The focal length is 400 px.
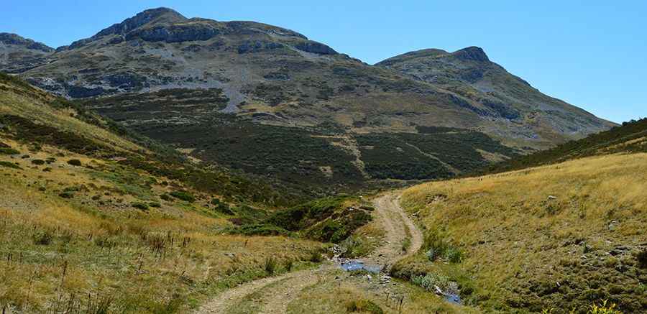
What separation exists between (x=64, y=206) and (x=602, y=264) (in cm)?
2995

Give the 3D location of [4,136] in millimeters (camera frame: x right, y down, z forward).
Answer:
(-38693, -2443, 48094)

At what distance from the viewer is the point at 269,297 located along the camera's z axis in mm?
15477

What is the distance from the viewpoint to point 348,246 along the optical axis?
27219 mm

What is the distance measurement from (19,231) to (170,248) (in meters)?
6.04

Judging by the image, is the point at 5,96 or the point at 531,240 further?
the point at 5,96

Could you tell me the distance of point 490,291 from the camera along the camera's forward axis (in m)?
16.3

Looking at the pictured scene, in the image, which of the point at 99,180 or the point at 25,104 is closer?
the point at 99,180

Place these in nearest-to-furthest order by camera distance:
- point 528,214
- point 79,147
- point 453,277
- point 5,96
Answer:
point 453,277 < point 528,214 < point 79,147 < point 5,96

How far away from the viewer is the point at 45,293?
1102 centimetres

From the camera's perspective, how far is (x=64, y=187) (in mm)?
32656

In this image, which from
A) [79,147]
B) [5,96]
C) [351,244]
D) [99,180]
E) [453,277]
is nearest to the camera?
[453,277]

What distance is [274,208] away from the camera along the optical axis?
5784 centimetres

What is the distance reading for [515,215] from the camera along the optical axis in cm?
2389

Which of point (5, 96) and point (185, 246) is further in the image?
point (5, 96)

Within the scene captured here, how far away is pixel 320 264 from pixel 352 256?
2.99 m

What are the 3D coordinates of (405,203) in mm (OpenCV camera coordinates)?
(8030, 4599, 39000)

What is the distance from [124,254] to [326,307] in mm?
9071

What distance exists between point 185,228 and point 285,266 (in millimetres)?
11171

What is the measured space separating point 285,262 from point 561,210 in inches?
619

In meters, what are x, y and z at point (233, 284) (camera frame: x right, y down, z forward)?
(-3.77, 5.35, 16.56)

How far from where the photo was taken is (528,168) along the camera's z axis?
50812 mm

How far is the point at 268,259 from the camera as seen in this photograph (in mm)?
20438
